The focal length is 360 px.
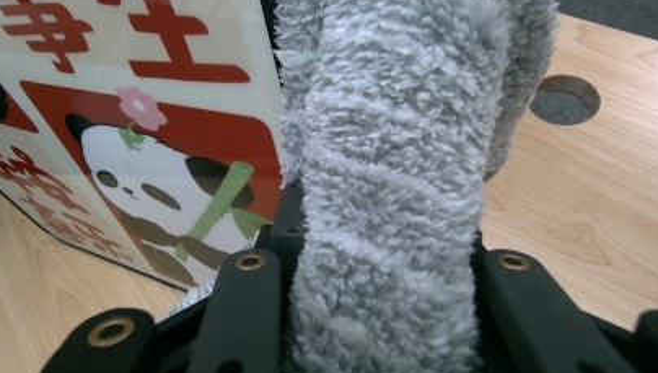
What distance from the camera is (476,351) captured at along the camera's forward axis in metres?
0.066

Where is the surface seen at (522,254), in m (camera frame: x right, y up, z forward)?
(0.042, -0.015, 0.076)

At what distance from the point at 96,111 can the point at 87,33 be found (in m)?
0.039

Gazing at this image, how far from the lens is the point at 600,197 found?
0.233 m

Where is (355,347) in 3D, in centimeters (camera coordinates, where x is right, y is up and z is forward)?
(0.5, -2.9, 6.4)

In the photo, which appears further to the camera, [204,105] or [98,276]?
[98,276]

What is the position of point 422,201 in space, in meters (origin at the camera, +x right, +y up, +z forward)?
(0.017, -0.003, 0.064)

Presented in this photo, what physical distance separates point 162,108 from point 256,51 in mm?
64

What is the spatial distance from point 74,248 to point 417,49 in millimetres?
375

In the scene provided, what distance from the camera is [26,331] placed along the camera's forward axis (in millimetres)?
300

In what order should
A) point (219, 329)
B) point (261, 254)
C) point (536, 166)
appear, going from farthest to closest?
point (536, 166), point (261, 254), point (219, 329)

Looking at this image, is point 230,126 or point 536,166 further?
point 536,166

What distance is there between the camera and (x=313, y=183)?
0.070 meters

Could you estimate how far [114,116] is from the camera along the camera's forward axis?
0.459 feet

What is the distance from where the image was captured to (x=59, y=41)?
121 mm

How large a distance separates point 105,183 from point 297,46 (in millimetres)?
163

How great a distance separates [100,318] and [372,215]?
5.1cm

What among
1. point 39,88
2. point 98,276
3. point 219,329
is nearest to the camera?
point 219,329

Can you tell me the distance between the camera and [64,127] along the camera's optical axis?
0.163m

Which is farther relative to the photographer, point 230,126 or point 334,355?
point 230,126

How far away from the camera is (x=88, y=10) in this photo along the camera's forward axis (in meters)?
0.105

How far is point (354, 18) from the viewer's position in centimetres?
6.5

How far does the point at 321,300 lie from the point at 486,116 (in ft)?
0.150
